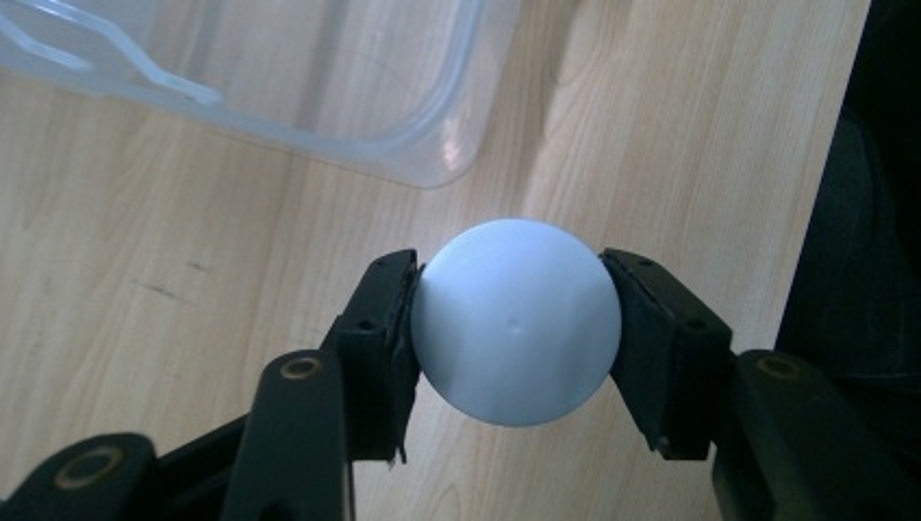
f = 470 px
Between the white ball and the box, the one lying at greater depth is the box.
